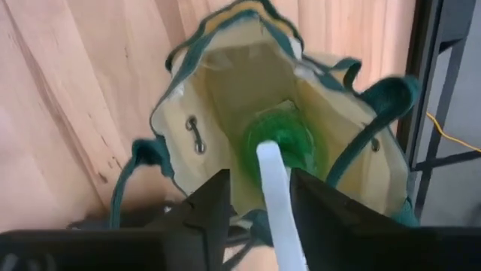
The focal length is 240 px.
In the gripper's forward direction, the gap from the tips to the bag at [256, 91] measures 6.8 in.
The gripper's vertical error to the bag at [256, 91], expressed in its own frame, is 0.3 in up.
